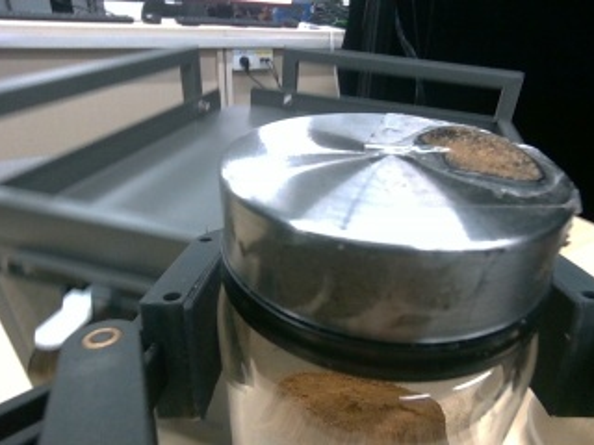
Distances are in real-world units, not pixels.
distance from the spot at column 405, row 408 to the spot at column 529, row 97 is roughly 1244 millimeters
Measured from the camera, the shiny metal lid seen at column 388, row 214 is 58 millimeters away.
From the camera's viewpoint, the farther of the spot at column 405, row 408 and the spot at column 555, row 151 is the spot at column 555, row 151.
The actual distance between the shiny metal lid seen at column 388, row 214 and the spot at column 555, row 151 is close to 1202 millimeters.
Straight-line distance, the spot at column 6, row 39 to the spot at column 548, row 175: 1720 millimeters.
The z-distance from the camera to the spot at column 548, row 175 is 68 millimeters.
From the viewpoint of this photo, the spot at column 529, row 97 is 1067 millimeters away.
